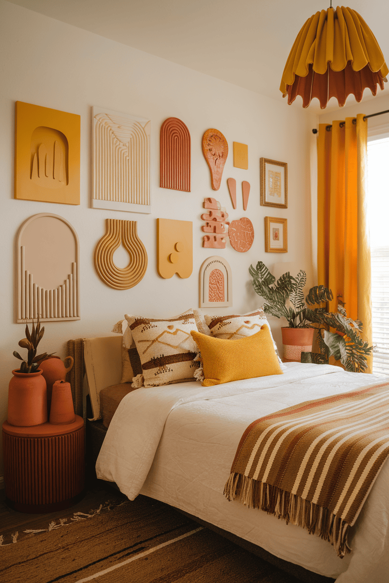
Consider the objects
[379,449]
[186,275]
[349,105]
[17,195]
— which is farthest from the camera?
[349,105]

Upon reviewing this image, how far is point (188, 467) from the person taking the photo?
1894 millimetres

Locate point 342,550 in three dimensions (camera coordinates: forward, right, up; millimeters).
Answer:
(1347, 447, -782)

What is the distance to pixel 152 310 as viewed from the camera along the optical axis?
3.15 metres

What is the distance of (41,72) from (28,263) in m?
1.15

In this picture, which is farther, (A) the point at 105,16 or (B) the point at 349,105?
(B) the point at 349,105

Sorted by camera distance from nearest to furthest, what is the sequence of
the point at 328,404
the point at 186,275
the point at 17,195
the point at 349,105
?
the point at 328,404 → the point at 17,195 → the point at 186,275 → the point at 349,105

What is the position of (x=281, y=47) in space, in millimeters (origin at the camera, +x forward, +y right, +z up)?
(3080, 599, 1689)

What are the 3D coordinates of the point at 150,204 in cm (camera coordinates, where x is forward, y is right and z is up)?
(313, -31, 61)

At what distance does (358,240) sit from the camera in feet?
12.6

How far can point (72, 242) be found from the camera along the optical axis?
2.79 m

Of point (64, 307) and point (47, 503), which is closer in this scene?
point (47, 503)

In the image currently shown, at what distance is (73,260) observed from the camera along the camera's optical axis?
2793mm

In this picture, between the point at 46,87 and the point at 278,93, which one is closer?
the point at 46,87

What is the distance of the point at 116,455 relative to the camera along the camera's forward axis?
222cm

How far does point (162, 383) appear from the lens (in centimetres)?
246

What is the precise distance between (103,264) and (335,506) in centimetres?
202

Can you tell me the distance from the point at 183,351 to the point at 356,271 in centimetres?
209

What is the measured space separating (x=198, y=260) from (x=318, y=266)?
1381 mm

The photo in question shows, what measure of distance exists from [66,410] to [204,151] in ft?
7.17

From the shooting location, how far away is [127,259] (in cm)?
304

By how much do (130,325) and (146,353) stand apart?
220 mm

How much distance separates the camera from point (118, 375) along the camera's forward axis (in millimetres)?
2758
